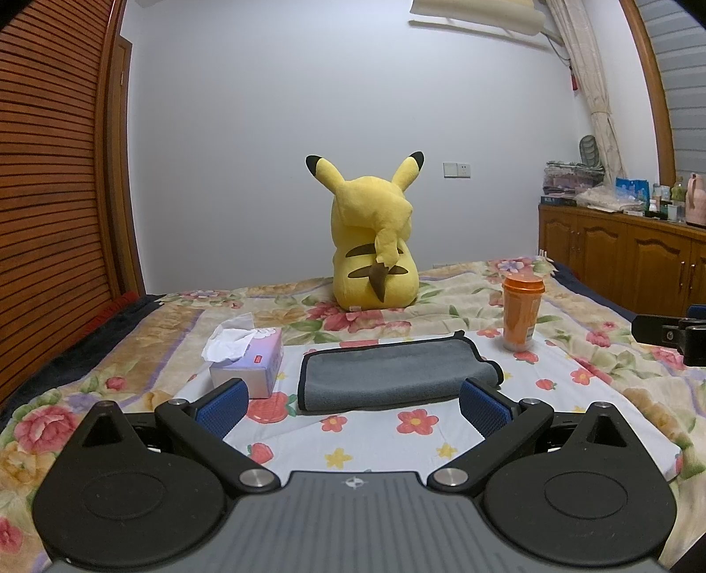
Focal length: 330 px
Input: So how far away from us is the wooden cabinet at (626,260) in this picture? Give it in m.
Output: 1.167 m from the camera.
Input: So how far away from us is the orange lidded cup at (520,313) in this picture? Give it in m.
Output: 0.545 m from the camera.
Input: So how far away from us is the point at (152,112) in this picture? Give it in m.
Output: 1.472 m from the camera.
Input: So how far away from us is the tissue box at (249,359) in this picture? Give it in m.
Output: 0.477 m from the camera.
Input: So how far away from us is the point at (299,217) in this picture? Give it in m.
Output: 1.799 m from the camera.
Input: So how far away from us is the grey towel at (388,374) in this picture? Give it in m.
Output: 0.509 m from the camera.
